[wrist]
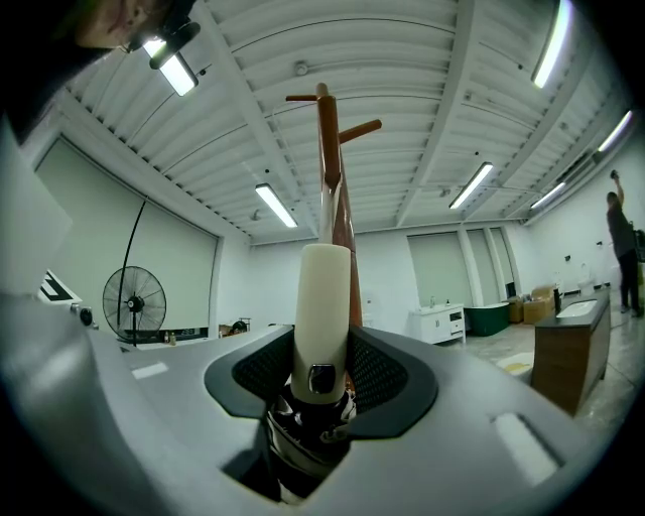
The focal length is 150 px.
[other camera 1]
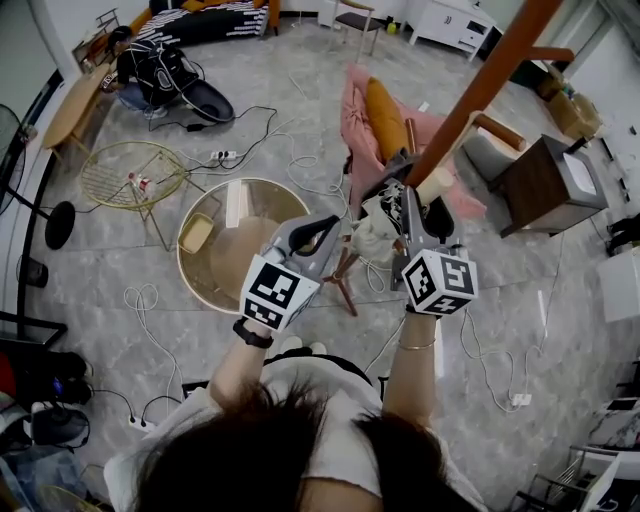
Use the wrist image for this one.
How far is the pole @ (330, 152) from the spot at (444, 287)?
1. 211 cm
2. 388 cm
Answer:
2. 388 cm
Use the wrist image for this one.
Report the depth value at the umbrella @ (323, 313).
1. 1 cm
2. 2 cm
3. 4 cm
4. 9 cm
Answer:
4. 9 cm
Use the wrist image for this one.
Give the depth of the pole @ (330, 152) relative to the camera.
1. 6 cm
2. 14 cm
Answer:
2. 14 cm
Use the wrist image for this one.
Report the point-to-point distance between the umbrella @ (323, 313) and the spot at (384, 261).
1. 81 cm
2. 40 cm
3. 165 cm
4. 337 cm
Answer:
4. 337 cm
